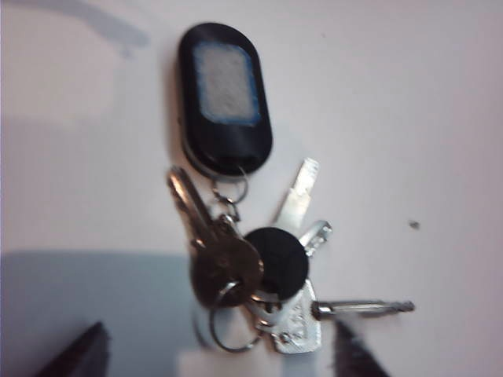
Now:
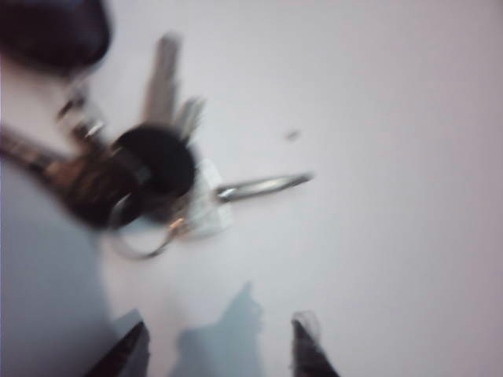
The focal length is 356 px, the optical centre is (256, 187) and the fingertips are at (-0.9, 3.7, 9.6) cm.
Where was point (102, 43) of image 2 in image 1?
[263, 157]
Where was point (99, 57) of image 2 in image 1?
[256, 168]
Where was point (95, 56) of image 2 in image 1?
[253, 166]
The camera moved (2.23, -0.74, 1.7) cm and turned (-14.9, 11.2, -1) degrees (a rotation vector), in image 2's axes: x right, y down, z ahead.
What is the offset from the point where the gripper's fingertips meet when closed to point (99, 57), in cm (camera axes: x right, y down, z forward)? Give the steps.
Same point in image 1: (256, 168)
Lens distortion: small
With the camera's turn undone = (256, 168) rotated by (14.9, -11.2, 1) degrees = (185, 69)
Disparity in x = 185 - 99 = 86 px
Pixels from centre = 185 - 256 = -71 px
Depth = (focal length · move right - pixels from centre · move ahead) / disparity = (356 · 2.23 - (-71) · 1.7) / 86 = (793.88 - (-120.7)) / 86 = 914.58 / 86 = 10.6 cm
Right of the camera = (x - centre x) · depth / focal length = (99 - 256) · 10.6 / 356 = -4.7 cm
Down from the camera = (y - centre y) · depth / focal length = (57 - 187) · 10.6 / 356 = -3.9 cm
From the fingertips = (right, down, depth) - fingertips = (-4.7, -3.9, 10.6) - (-0.9, 3.7, 9.6) = (-3.8, -7.6, 1.0) cm
Would the fingertips close on that exact spot? no
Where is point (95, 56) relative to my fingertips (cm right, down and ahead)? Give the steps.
Same point in image 1: (253, 166)
Lens distortion: small
With the camera's turn undone = (253, 166) rotated by (14.9, -11.2, 1) degrees = (181, 67)
Disparity in x = 181 - 95 = 86 px
Pixels from centre = 181 - 256 = -75 px
Depth = (focal length · move right - pixels from centre · move ahead) / disparity = (356 · 2.23 - (-75) · 1.7) / 86 = (793.88 - (-127.5)) / 86 = 921.38 / 86 = 10.7 cm
Right of the camera = (x - centre x) · depth / focal length = (95 - 256) · 10.7 / 356 = -4.8 cm
Down from the camera = (y - centre y) · depth / focal length = (56 - 187) · 10.7 / 356 = -3.9 cm
From the fingertips = (right, down, depth) - fingertips = (-4.8, -3.9, 10.7) - (-0.9, 3.7, 9.6) = (-3.9, -7.6, 1.1) cm
Would the fingertips close on that exact spot? no
